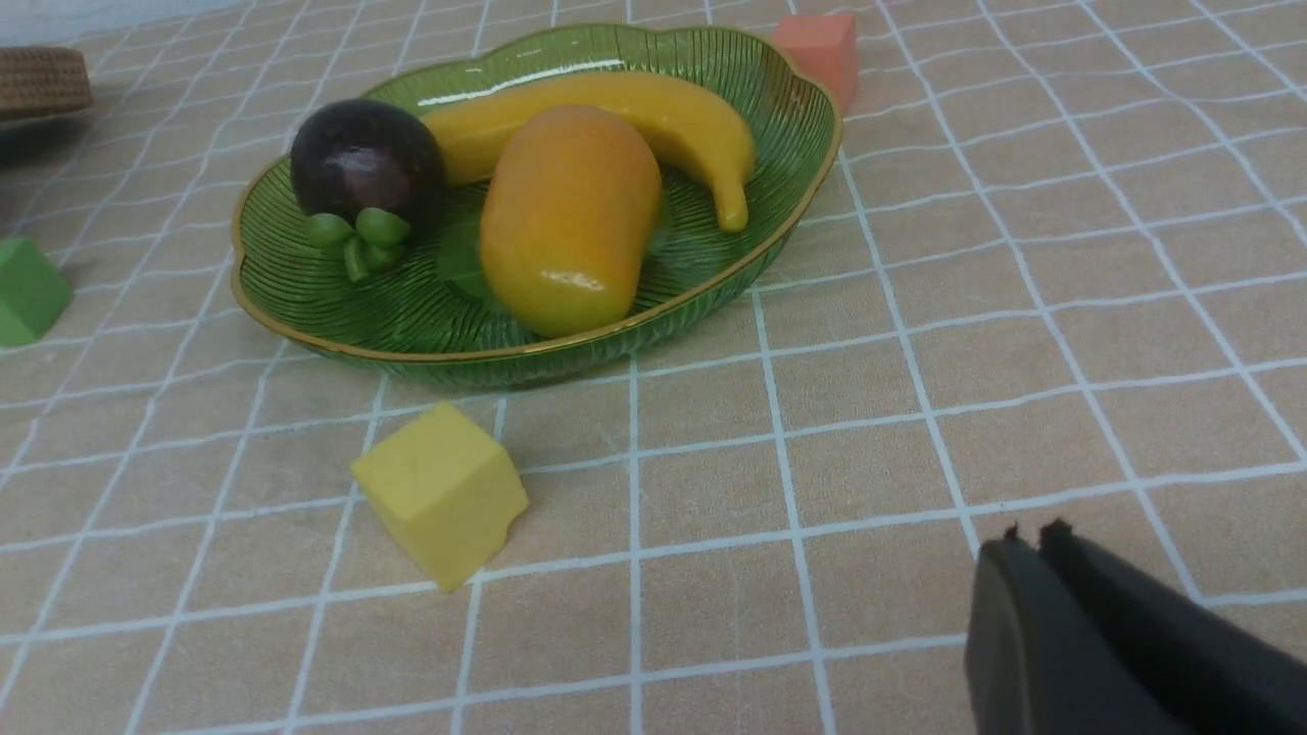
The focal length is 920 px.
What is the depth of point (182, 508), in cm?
32.2
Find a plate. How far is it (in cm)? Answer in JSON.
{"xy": [415, 323], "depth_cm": 37.5}
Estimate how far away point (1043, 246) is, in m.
0.345
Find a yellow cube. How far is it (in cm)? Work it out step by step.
Location: (437, 478)
Opposite edges: (401, 428), (493, 555)
Span in the image = sqrt((493 - 401)^2 + (555 - 428)^2) = 157 px
Real span ≈ 4.7 cm
Distance = focal length * real span / span in the image = 920 * 4.7 / 157 = 27.5 cm
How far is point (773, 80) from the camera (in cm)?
40.6
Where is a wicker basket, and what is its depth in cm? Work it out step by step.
Location: (43, 72)
Opposite edges: (46, 47), (46, 115)
Span in the image = 115 - 47 = 68 px
Real span ≈ 3.8 cm
Distance = focal length * real span / span in the image = 920 * 3.8 / 68 = 51.4 cm
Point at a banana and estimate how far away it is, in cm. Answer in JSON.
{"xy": [687, 120], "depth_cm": 38.6}
